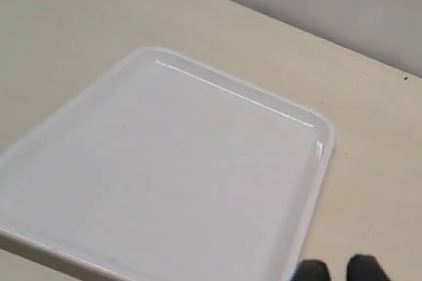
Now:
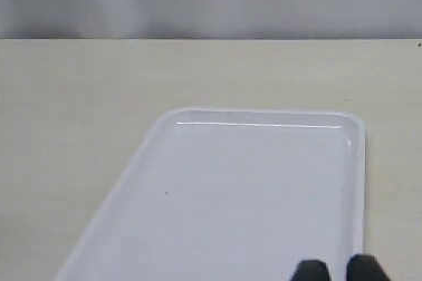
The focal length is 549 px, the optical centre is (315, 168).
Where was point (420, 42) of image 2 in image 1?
[406, 76]
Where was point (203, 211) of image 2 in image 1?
[156, 158]
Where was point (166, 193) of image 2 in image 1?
[124, 127]
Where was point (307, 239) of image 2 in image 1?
[250, 221]
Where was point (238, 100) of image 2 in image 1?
[222, 63]
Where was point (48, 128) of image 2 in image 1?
[20, 15]
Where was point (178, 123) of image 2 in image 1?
[156, 61]
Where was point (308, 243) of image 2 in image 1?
[250, 226]
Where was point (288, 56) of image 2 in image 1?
[282, 39]
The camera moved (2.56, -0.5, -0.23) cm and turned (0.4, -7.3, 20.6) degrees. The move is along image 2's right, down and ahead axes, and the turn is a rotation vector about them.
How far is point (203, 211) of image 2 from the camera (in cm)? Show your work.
Match in image 1: (156, 158)
Lens distortion: small
With the camera's turn undone = (156, 158) rotated by (-0.4, 7.3, -20.6) degrees = (235, 205)
Disparity in x = 235 - 203 = 32 px
Pixels from centre = 235 - 315 = -80 px
Depth = (focal length × move right - pixels from centre × move ahead) / disparity = (549 × 2.56 - (-80) × (-0.23)) / 32 = (1405.44 - 18.4) / 32 = 1387.04 / 32 = 43.3 cm
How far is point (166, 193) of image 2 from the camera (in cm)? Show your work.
Match in image 1: (124, 127)
Lens distortion: small
With the camera's turn undone = (124, 127) rotated by (-0.4, 7.3, -20.6) degrees = (197, 187)
Disparity in x = 197 - 166 = 31 px
Pixels from centre = 197 - 315 = -118 px
Depth = (focal length × move right - pixels from centre × move ahead) / disparity = (549 × 2.56 - (-118) × (-0.23)) / 31 = (1405.44 - 27.14) / 31 = 1378.3 / 31 = 44.5 cm
